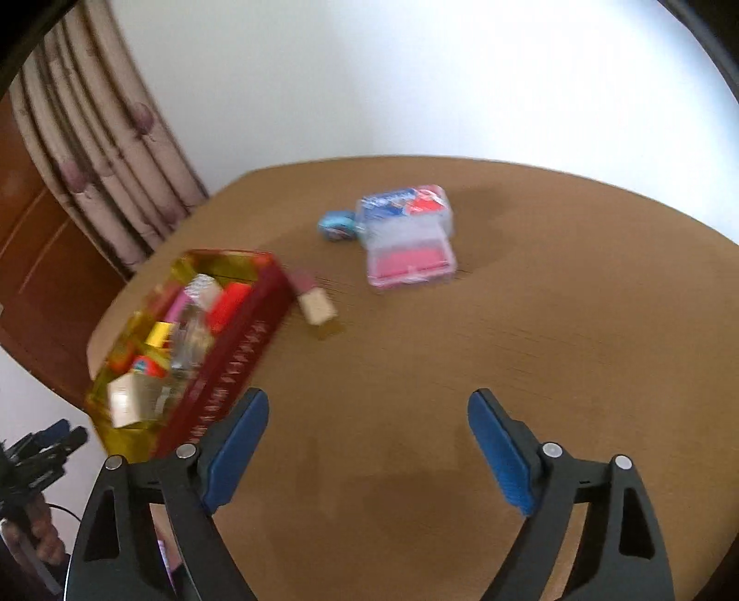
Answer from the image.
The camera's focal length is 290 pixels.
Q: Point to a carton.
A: column 132, row 402
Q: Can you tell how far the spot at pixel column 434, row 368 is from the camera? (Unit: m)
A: 0.177 metres.
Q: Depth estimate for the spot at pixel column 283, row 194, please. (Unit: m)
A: 0.431 metres.
